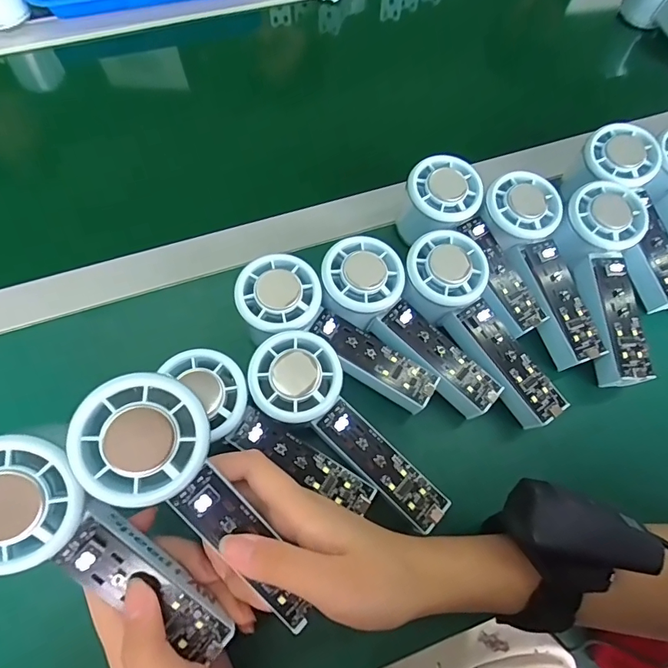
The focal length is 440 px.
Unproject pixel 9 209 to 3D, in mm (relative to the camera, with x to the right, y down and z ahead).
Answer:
(-694, -267, 936)

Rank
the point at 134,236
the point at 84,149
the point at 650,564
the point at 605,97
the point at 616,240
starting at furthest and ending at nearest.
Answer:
the point at 134,236, the point at 84,149, the point at 605,97, the point at 616,240, the point at 650,564

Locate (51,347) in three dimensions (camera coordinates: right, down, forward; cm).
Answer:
(-35.4, 1.7, 54.6)

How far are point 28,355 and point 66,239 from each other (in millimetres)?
582

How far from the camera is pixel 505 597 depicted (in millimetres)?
235

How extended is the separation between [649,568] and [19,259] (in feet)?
3.84

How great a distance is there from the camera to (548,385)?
299mm

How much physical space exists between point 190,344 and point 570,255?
1.480 feet

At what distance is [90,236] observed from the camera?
102.7 cm

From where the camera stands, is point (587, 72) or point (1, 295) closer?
point (1, 295)

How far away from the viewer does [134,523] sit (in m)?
0.24

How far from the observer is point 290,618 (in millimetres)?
222

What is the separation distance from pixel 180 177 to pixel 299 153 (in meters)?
0.29

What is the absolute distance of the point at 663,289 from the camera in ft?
1.11

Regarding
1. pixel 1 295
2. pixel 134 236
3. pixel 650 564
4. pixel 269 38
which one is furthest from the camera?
pixel 134 236

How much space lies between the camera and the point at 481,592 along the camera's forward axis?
0.764 ft

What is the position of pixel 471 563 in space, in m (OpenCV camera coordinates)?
(0.075, 0.126, 0.240)

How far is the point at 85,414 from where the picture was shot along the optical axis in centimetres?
19.2

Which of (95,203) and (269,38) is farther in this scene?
(95,203)

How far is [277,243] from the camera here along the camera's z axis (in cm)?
50.4

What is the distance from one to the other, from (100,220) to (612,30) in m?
1.03

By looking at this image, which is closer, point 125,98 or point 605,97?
point 605,97

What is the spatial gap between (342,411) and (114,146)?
97.0 centimetres
